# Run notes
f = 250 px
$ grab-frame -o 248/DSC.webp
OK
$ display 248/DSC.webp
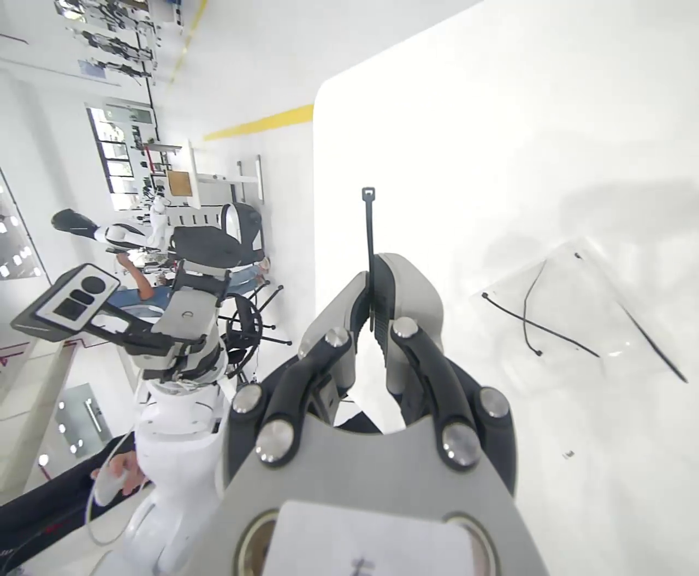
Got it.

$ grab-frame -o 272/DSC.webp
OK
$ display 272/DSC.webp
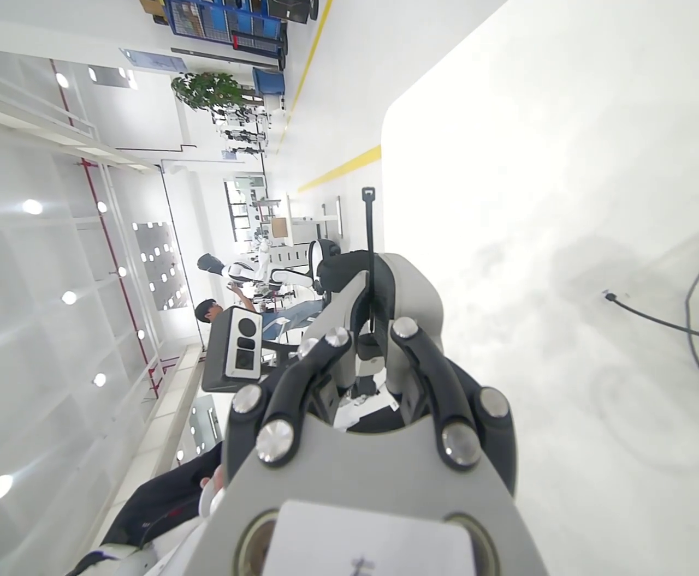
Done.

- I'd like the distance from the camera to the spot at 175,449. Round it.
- About 444cm
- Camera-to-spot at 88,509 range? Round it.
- About 325cm
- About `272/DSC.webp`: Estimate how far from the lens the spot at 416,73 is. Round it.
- About 136cm
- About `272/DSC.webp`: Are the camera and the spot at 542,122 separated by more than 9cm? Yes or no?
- Yes
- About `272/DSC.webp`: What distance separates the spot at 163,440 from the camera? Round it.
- About 435cm
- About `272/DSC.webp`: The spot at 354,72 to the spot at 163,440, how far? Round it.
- About 635cm
